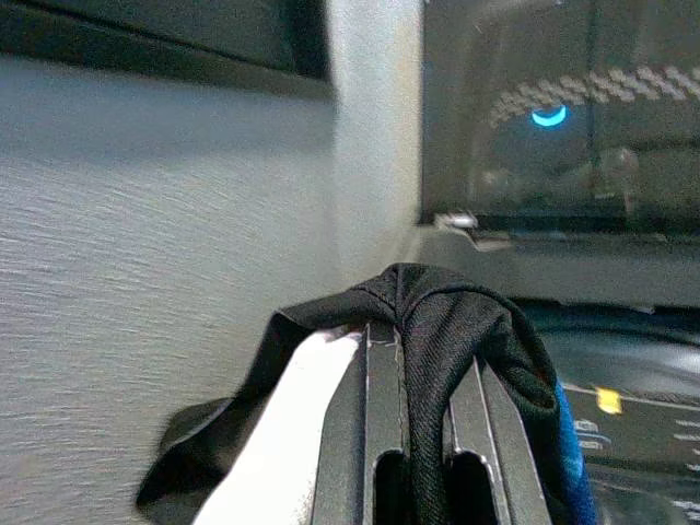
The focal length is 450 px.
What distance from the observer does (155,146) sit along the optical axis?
31.8cm

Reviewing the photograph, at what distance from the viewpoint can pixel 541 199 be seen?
1.586ft

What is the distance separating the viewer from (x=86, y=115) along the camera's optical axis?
0.854ft

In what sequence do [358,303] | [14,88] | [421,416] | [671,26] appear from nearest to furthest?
[421,416] < [358,303] < [14,88] < [671,26]

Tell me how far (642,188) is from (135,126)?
1.558ft

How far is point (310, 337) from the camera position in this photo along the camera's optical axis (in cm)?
11.2

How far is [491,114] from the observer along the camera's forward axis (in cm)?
47.2

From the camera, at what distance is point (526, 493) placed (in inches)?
2.45

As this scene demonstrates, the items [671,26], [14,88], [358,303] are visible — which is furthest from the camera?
[671,26]

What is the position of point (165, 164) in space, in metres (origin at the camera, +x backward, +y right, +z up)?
(-0.330, -0.141, 0.074)

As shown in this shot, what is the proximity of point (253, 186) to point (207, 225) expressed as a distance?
0.262 ft

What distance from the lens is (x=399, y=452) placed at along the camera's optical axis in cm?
6.6

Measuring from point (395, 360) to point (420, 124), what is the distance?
452 millimetres

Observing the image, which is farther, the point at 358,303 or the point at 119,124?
the point at 119,124

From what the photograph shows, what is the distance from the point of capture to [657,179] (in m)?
0.452

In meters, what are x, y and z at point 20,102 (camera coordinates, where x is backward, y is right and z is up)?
(-0.226, -0.172, 0.083)

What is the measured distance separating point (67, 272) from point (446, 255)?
0.340m

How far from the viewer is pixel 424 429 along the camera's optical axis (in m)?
0.072

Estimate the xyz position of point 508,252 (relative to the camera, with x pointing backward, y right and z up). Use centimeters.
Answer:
(-45.6, 15.7, 1.1)

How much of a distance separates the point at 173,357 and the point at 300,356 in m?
0.285

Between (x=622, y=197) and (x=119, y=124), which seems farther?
(x=622, y=197)

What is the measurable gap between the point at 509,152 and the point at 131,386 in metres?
0.420

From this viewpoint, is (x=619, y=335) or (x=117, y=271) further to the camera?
(x=619, y=335)
